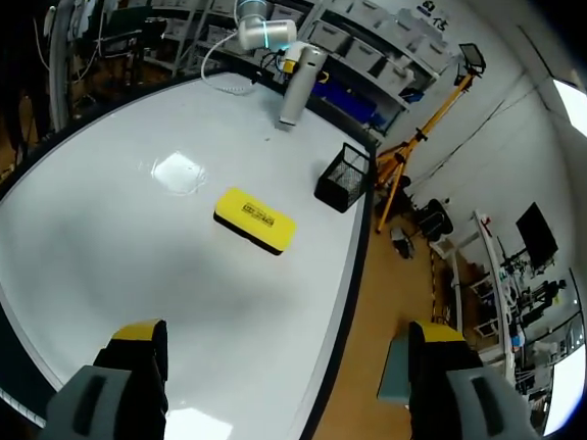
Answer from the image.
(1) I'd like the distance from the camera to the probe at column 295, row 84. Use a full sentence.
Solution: The probe at column 295, row 84 is at a depth of 38.2 centimetres.
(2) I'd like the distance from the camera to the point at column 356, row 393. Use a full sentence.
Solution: The point at column 356, row 393 is at a depth of 89.9 centimetres.
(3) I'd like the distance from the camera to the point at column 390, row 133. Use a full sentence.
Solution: The point at column 390, row 133 is at a depth of 192.7 centimetres.
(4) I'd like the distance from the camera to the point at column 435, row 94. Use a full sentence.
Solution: The point at column 435, row 94 is at a depth of 163.4 centimetres.
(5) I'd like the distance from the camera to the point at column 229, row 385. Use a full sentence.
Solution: The point at column 229, row 385 is at a depth of 16.8 centimetres.
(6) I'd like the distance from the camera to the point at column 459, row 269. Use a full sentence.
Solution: The point at column 459, row 269 is at a depth of 242.3 centimetres.
